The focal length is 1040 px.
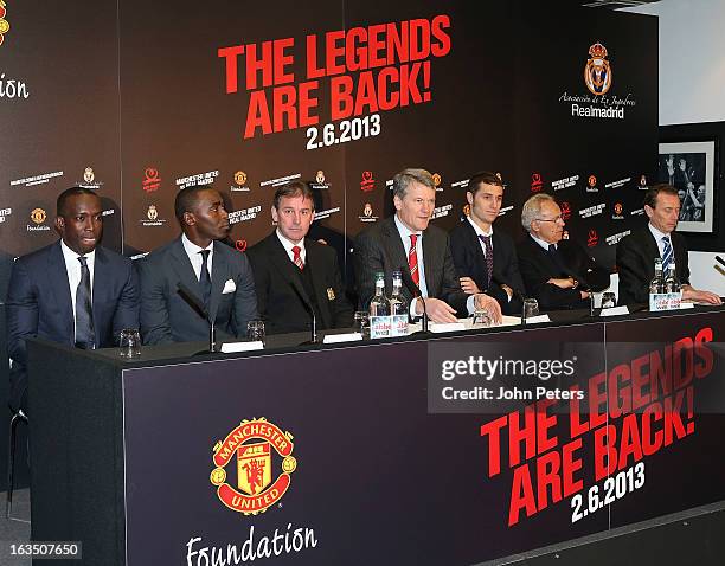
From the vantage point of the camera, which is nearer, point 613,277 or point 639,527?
point 639,527

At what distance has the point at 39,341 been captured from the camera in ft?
11.3

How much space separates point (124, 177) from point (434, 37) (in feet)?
7.18

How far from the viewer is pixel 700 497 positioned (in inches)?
174

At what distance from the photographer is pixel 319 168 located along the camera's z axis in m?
5.79

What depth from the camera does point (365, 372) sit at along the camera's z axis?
135 inches

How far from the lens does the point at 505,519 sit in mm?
3768

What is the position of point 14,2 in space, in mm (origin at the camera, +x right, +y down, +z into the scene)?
(-1598, -1287, 4758)

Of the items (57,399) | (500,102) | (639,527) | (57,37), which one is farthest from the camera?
(500,102)

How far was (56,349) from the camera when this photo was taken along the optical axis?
10.8 feet

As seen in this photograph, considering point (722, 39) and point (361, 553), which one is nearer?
point (361, 553)

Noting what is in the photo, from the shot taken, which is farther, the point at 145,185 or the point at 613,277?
the point at 613,277

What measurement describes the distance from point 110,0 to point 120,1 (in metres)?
0.05

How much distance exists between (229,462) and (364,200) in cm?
306

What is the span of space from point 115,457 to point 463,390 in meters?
1.30

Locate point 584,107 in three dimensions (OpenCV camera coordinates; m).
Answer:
(1.52, -1.20, 7.09)

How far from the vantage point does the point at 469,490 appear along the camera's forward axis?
368 centimetres

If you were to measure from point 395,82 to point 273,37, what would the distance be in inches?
33.7

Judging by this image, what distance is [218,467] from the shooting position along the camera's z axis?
10.2 feet

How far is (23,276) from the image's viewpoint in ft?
14.9

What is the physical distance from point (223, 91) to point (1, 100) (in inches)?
45.0

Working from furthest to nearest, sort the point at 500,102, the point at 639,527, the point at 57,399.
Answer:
1. the point at 500,102
2. the point at 639,527
3. the point at 57,399

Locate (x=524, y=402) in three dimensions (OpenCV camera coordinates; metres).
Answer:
(0.60, 0.44, 3.84)
